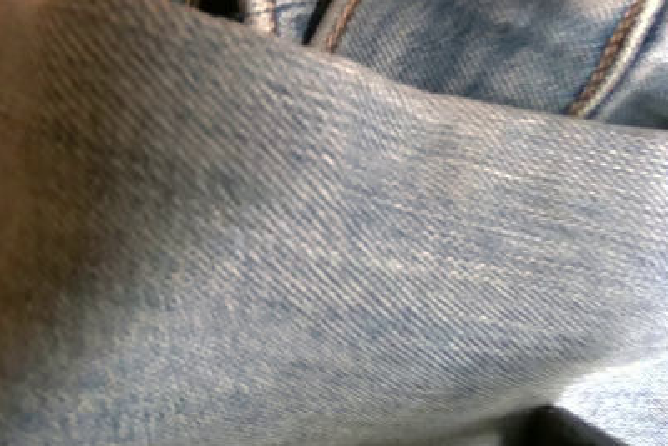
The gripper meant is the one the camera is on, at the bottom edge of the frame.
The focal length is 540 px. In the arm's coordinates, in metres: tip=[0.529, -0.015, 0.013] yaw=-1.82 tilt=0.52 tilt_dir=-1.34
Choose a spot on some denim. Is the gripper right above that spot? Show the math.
Denim: pixel (313, 263)
Spot straight below the gripper: (289, 426)
Error right in the picture ≈ -0.002 m
Error up in the picture ≈ 0.033 m
Picture right, in the arm's axes = (cos(yaw), sin(yaw)) = (cos(-1.82), sin(-1.82)) = (-0.247, -0.969)
Picture up, in the arm's axes = (-sin(yaw), cos(yaw)) = (0.969, -0.247)
Move = error right × picture right + error up × picture up = -0.002 × (-0.247, -0.969) + 0.033 × (0.969, -0.247) = (0.032, -0.006) m
Target = tip + move = (0.529, -0.015) + (0.032, -0.006) = (0.561, -0.021) m
Distance to move = √(0.032² + (-0.006)²) = 0.033 m
Lined up (within 0.02 m)? 0.033 ≥ 0.02, so no
